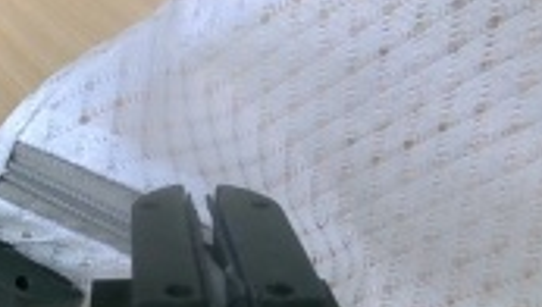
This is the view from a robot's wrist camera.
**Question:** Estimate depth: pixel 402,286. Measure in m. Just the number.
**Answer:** 0.166

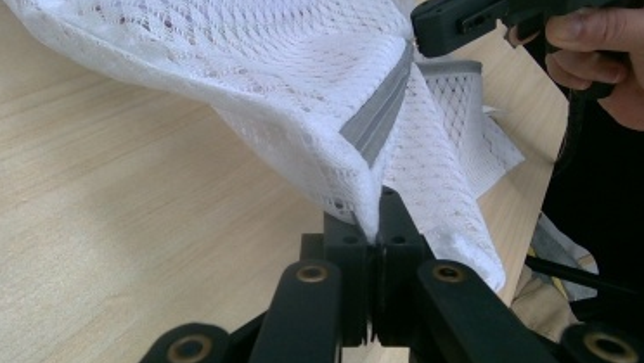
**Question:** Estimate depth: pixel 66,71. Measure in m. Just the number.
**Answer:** 0.150

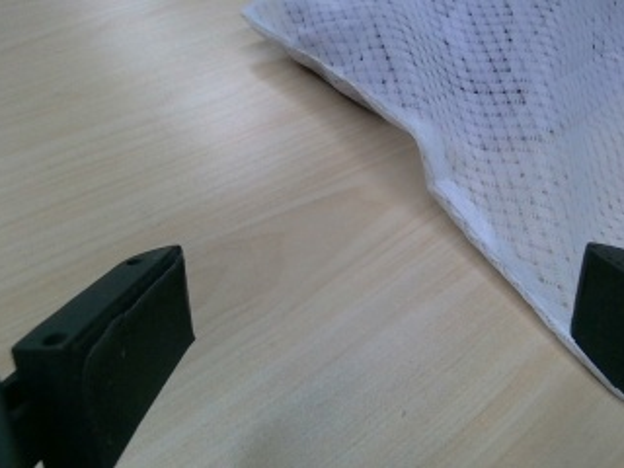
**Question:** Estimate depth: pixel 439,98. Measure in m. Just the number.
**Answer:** 0.215

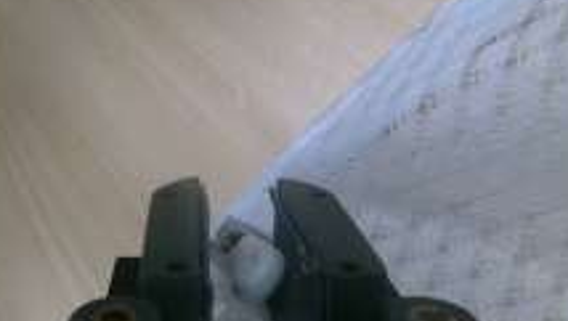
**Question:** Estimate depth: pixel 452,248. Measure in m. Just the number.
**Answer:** 0.112

